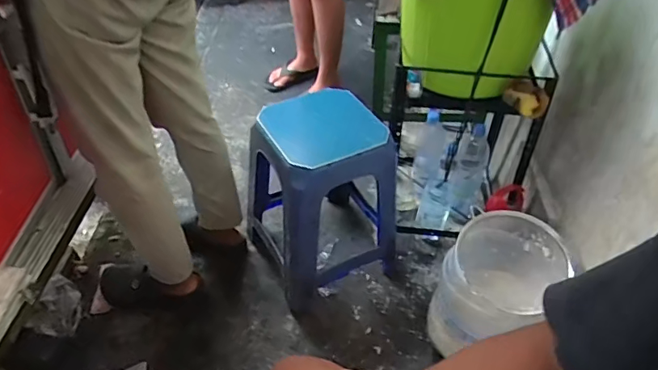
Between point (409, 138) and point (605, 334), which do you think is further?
point (409, 138)

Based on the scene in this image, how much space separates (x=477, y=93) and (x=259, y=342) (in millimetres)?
777

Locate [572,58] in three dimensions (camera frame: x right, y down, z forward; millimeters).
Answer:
(491, -255, 984)

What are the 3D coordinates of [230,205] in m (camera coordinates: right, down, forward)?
(-0.252, 0.053, 1.255)

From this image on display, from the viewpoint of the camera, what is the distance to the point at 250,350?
1182 millimetres

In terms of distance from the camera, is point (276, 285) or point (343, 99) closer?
point (343, 99)

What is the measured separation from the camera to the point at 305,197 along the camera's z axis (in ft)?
3.511

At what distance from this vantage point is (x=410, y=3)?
1.102 metres

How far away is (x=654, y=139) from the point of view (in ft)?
2.617

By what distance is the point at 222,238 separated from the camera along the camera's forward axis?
4.493 feet

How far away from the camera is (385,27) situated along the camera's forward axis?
139.8 cm

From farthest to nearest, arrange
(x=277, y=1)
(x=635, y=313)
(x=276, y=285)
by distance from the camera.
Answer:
1. (x=277, y=1)
2. (x=276, y=285)
3. (x=635, y=313)

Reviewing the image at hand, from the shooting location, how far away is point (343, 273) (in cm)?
132.0

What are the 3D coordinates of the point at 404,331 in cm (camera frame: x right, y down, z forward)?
(19.1, 37.1, 123.5)

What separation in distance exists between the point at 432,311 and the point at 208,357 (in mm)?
543

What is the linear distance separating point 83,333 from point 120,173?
0.507 meters

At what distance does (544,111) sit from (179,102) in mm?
766

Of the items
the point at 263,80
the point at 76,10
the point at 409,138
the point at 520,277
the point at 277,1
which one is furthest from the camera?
the point at 277,1

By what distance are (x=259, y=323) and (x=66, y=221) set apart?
0.516 m

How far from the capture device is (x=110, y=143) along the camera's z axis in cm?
91.6

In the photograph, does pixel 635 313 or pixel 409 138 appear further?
pixel 409 138

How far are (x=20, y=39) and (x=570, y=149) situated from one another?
112.1cm

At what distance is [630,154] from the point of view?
904 mm
